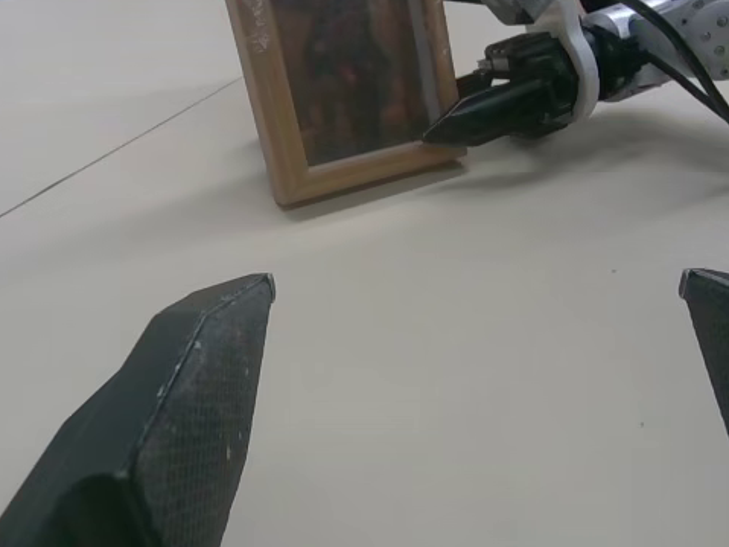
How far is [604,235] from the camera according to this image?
30.9 centimetres

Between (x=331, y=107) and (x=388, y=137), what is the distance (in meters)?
0.038

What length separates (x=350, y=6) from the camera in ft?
1.046

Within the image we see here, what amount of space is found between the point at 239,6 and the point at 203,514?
276 mm

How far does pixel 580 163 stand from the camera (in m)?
0.367

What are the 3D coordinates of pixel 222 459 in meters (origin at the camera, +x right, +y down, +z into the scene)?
(-0.018, 0.024, 0.079)

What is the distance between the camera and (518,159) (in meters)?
0.373

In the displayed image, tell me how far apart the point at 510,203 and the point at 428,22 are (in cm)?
11.4

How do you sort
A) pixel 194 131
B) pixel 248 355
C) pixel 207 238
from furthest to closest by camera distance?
pixel 194 131
pixel 207 238
pixel 248 355

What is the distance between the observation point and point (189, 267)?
29.0 cm

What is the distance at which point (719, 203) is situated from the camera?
332 millimetres

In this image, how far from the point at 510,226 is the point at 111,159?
0.242 metres

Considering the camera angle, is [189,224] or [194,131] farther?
[194,131]

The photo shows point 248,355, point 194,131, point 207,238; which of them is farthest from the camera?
point 194,131

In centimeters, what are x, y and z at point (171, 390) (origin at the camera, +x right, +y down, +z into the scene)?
(-2.0, 1.2, 6.6)

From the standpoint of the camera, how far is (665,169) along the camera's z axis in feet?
1.183

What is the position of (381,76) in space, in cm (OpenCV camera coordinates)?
(1.0, -11.0, 33.2)

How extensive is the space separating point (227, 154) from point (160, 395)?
12.97 inches

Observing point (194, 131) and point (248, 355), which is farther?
point (194, 131)

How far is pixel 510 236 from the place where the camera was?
0.311 meters

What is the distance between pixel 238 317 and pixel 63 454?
3.1 centimetres

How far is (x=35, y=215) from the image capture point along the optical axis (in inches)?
12.84

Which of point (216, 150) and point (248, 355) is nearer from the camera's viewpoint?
point (248, 355)
